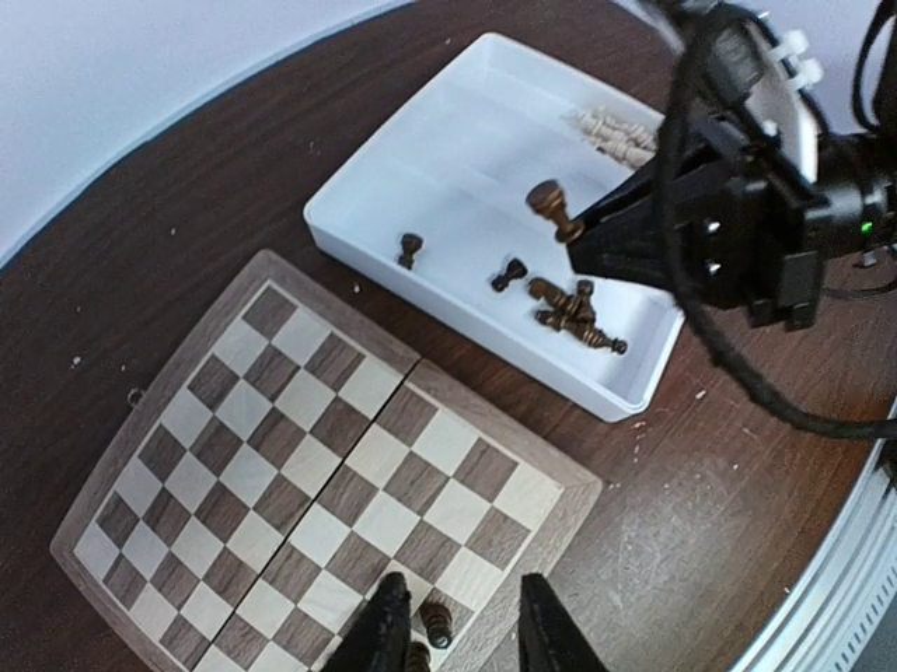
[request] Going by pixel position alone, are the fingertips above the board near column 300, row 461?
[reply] Nope
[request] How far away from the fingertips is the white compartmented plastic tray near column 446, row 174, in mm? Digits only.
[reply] 342
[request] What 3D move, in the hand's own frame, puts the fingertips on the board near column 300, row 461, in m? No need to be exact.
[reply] left 0.10 / down 0.09 / forward 0.16
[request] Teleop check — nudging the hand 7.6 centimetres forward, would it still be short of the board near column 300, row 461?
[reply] Yep
